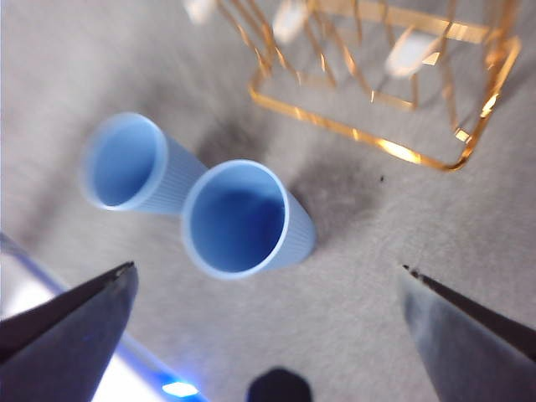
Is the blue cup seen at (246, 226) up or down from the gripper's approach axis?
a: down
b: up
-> a: down
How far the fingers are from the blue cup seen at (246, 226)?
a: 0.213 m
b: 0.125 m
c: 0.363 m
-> a: 0.213 m
